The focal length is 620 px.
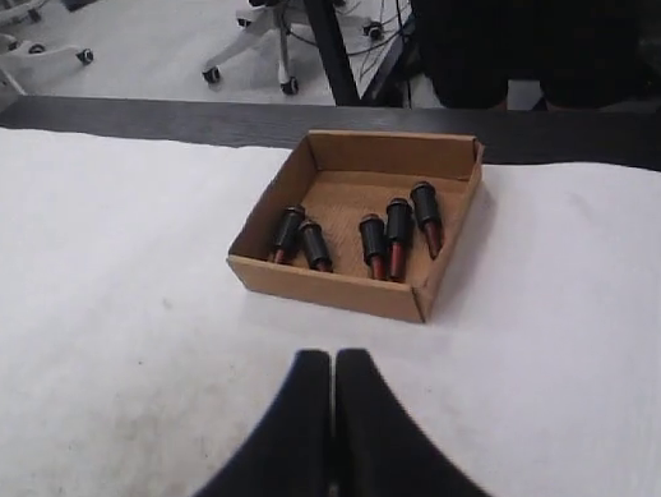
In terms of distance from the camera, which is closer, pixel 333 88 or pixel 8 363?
pixel 8 363

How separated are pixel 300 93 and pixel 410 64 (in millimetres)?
362

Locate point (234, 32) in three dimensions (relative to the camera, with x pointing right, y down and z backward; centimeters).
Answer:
(-37.8, -84.5, -243.0)

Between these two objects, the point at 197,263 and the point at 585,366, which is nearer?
the point at 585,366

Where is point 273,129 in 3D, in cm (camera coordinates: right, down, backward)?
(-5.8, -12.2, -64.0)

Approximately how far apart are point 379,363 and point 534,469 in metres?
0.114

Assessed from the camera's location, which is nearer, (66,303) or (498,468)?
(498,468)

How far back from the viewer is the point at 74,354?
49.8 cm

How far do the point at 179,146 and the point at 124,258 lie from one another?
0.520 feet

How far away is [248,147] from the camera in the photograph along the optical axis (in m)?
0.627

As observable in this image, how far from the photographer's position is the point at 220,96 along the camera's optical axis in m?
2.132

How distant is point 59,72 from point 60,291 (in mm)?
2386

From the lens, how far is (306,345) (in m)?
0.443

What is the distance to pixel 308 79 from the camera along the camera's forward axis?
6.713 feet

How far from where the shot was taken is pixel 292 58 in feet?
7.102

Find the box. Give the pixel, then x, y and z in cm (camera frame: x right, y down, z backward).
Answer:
[329,289], at (0.0, 2.8, -43.7)

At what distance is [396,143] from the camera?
0.510 m

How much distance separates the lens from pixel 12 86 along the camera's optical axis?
249.1 cm
